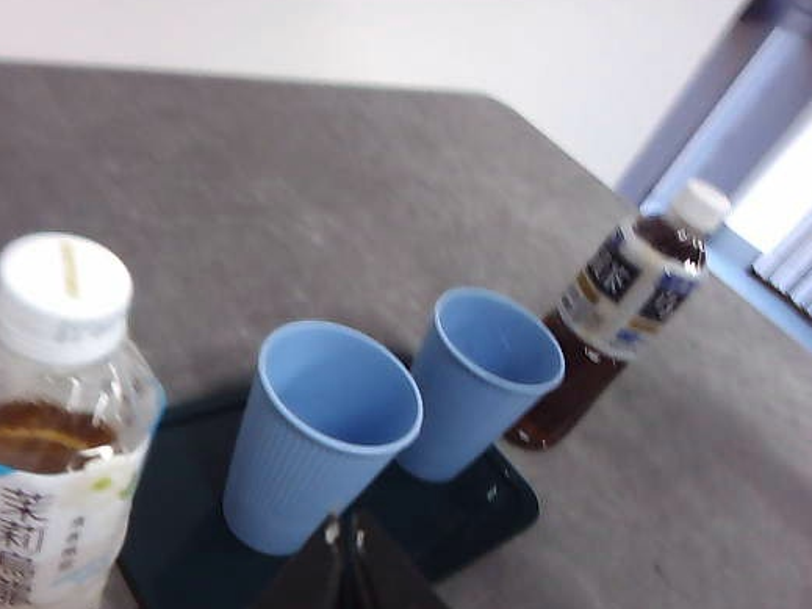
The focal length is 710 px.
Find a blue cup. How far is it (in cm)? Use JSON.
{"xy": [334, 404], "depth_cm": 38.6}
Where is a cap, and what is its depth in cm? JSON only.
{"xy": [60, 298], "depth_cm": 16.6}
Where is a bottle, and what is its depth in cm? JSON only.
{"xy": [39, 403], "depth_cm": 17.9}
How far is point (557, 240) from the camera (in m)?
0.830
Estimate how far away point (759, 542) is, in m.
0.562
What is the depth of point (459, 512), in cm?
45.7
